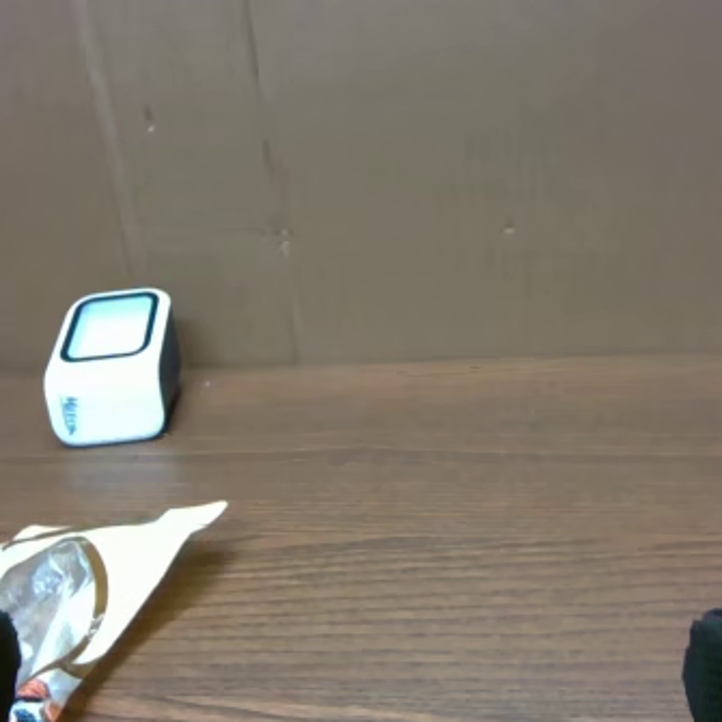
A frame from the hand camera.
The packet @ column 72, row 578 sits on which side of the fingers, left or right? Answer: left
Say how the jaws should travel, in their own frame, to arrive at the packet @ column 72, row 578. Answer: 0.139 m left, 0.154 m down and 0.195 m forward
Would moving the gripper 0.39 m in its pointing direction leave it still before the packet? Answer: no
